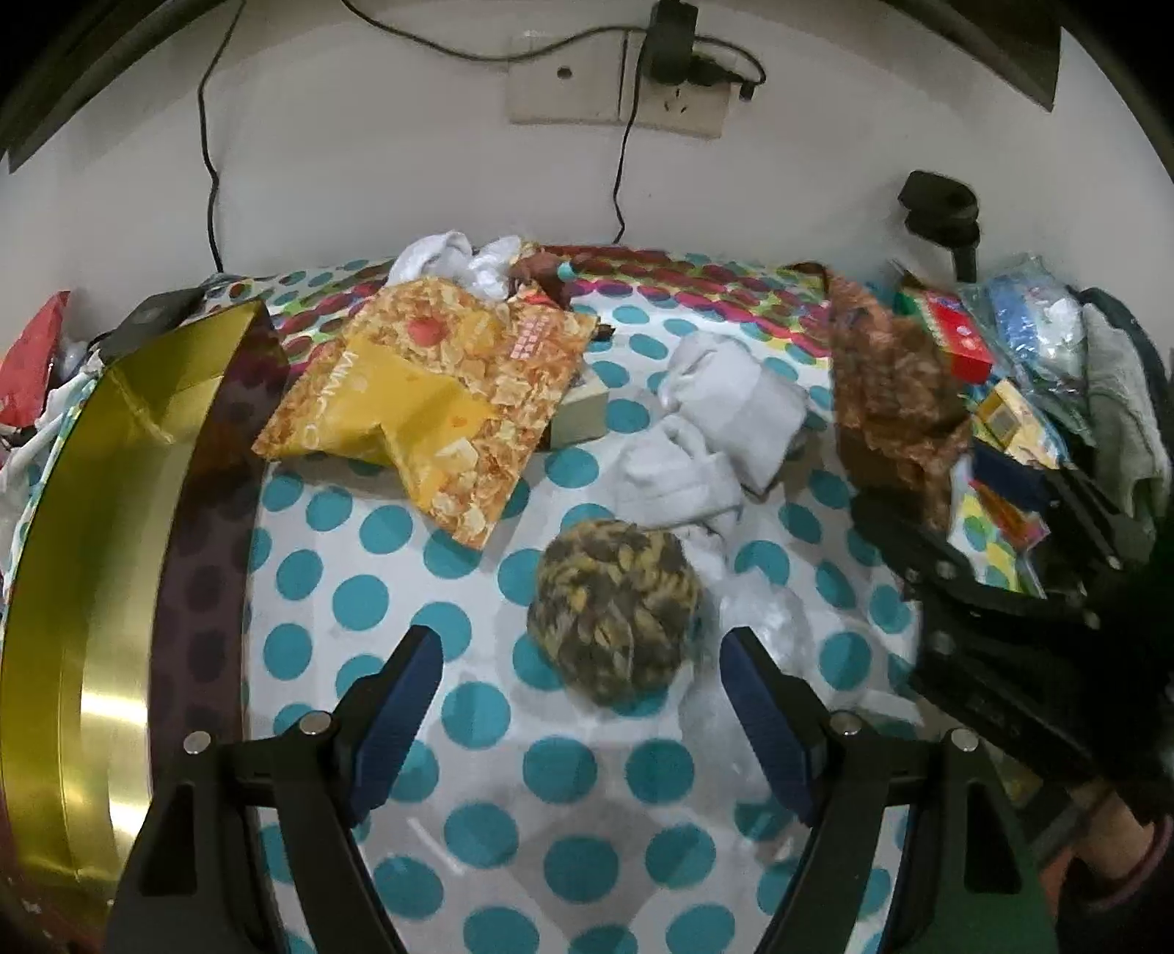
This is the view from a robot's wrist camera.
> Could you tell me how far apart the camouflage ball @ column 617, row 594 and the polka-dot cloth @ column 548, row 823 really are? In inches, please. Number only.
3.2
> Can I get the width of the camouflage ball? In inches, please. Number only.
1.8
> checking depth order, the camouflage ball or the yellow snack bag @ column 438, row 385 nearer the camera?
camouflage ball
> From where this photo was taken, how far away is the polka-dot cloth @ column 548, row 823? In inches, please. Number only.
4.7
